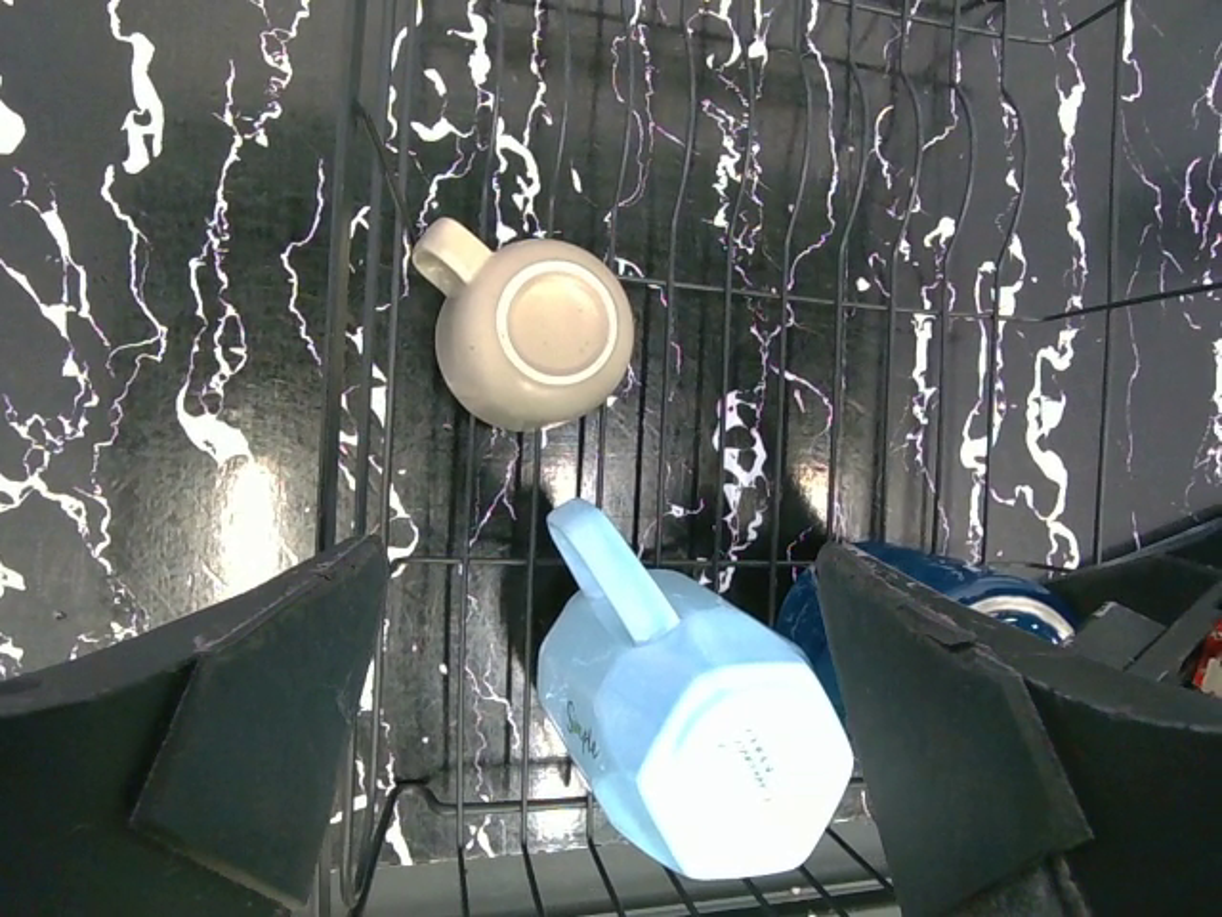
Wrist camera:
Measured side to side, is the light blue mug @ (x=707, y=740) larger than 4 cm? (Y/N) Y.
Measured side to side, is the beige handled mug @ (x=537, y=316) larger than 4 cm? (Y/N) Y.
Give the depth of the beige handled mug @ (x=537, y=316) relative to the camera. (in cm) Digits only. 23.6
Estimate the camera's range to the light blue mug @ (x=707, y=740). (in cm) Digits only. 19.3
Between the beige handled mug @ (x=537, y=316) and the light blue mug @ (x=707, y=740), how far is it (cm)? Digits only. 13.5
